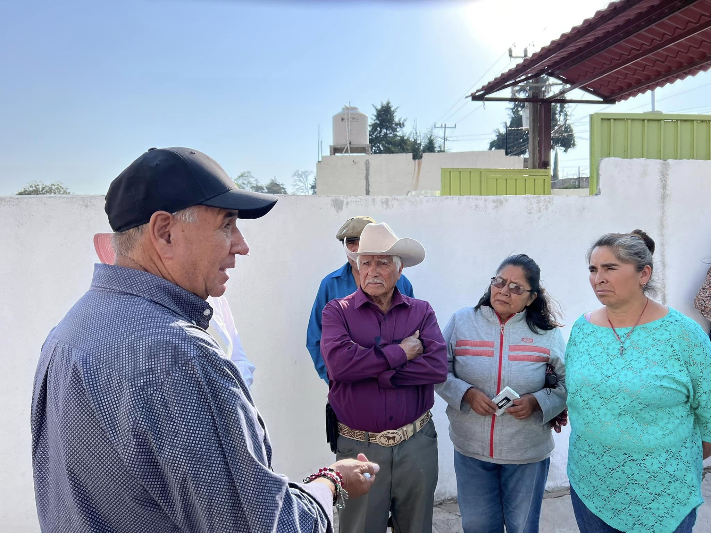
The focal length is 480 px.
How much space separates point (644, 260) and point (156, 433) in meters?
2.11

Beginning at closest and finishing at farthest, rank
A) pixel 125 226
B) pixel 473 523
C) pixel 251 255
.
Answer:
pixel 125 226, pixel 473 523, pixel 251 255

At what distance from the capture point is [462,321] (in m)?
2.69

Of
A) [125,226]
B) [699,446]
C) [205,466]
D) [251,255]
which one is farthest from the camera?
[251,255]

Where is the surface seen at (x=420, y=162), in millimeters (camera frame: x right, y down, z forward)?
(2151, -3436, 16000)

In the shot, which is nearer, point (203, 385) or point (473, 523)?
point (203, 385)

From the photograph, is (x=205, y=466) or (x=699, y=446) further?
(x=699, y=446)

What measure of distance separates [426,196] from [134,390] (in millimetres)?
2775

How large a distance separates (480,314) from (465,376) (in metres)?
0.35

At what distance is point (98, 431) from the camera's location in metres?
0.89

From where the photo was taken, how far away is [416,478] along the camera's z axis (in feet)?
7.91

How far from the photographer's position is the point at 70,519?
0.94 metres

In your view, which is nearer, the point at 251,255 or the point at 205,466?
the point at 205,466

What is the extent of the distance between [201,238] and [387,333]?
1.54m

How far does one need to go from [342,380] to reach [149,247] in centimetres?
144

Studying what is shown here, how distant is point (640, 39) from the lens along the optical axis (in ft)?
15.0

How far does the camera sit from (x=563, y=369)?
8.38 feet

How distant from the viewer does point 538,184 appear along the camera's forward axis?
5332 millimetres

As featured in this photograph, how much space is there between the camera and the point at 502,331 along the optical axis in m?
2.55

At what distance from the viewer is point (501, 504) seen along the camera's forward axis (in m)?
2.53

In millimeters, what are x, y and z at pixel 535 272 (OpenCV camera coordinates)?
(953, 32, 2564)

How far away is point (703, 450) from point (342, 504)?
1.68 m

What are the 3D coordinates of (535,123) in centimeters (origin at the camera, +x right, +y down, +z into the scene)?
(247, -197, 664)
